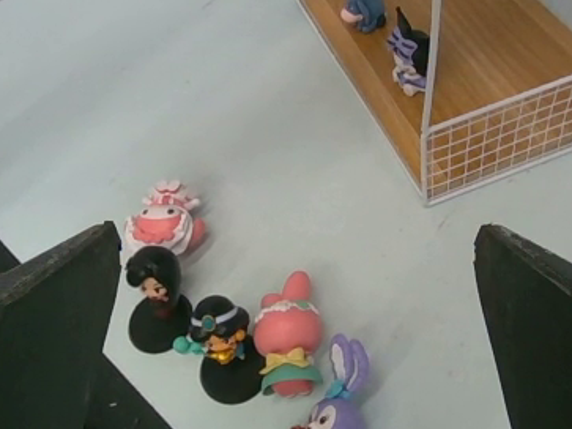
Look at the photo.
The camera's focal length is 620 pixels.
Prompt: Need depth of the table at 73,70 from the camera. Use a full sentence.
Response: Measured from the camera, the table at 73,70 is 0.624 meters away.

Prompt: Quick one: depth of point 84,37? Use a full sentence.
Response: From the viewpoint of this photo, point 84,37 is 0.654 meters away.

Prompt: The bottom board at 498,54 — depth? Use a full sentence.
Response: Relative to the camera, the bottom board at 498,54 sits at a depth of 0.510 meters.

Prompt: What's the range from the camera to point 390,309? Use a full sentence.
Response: Relative to the camera, point 390,309 sits at a depth of 0.412 meters.

